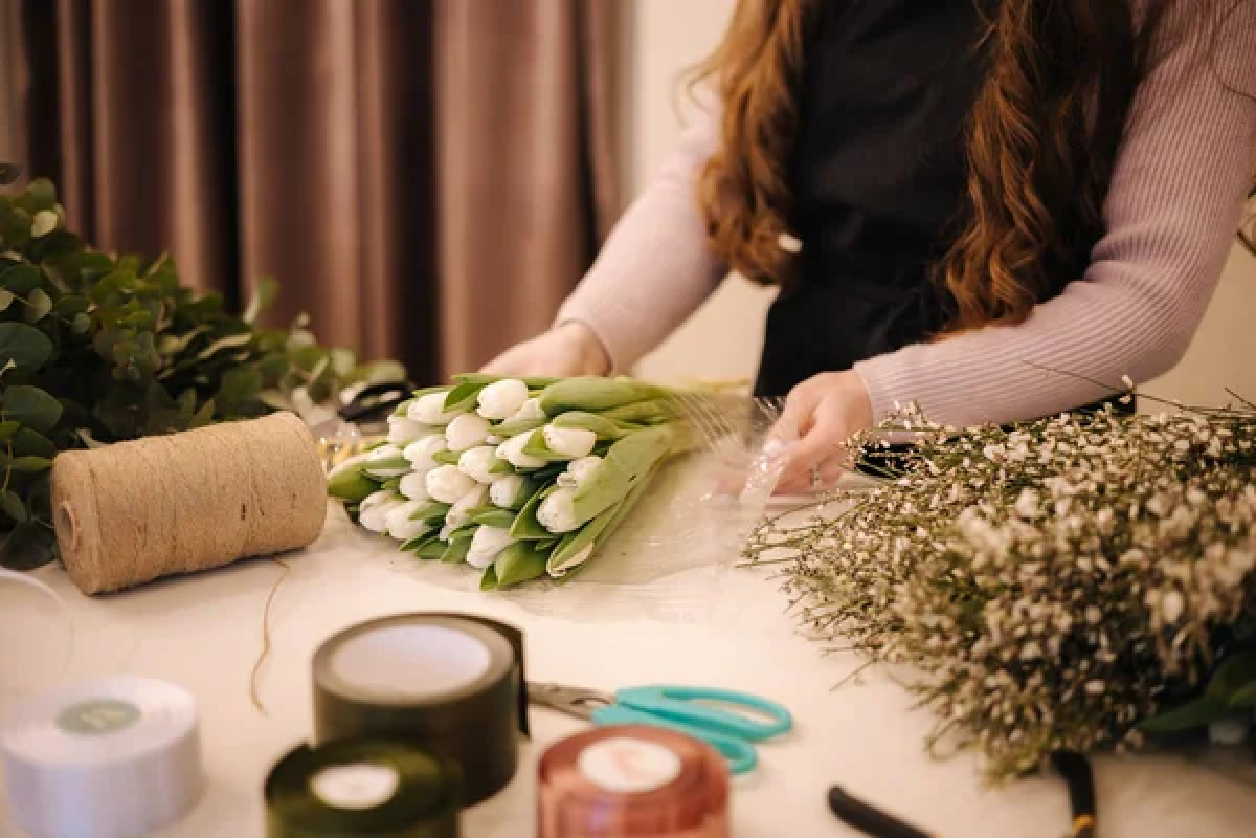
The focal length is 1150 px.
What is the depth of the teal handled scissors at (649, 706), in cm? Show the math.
Edge pixels: (530, 683), (757, 763)
Actual size across the line of sight ≈ 13.9 cm
Size in pixels = √((757 − 530)² + (763 − 683)²) = 241 px
Distance from the camera = focal length × actual size / size in pixels = 1150 × 13.9 / 241 = 66.3 cm
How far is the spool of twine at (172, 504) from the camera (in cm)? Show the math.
Edge pixels: (53, 528), (326, 478)
Actual size across the line of sight ≈ 20.3 cm
Size in pixels = √((326 − 53)² + (528 − 478)²) = 278 px
Distance from the camera = focal length × actual size / size in pixels = 1150 × 20.3 / 278 = 84.0 cm
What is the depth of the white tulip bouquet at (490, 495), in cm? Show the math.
Edge pixels: (328, 473), (654, 477)
Actual size across the line of sight ≈ 25.2 cm
Size in pixels = √((654 − 328)² + (477 − 473)²) = 326 px
Distance from the camera = focal length × actual size / size in pixels = 1150 × 25.2 / 326 = 88.9 cm
